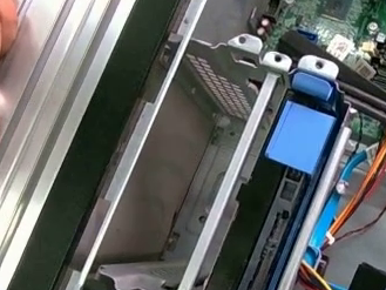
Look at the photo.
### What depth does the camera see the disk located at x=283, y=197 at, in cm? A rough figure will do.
About 20 cm from the camera.

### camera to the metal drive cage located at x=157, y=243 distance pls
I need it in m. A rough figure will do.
It's roughly 0.32 m from the lens.

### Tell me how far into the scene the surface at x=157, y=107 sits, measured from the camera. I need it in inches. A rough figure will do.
It's about 8 in away.

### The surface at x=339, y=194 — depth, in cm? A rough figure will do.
Roughly 26 cm from the viewpoint.

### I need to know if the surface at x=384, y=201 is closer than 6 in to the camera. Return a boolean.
false

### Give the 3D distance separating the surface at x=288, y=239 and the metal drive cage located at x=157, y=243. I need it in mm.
145 mm

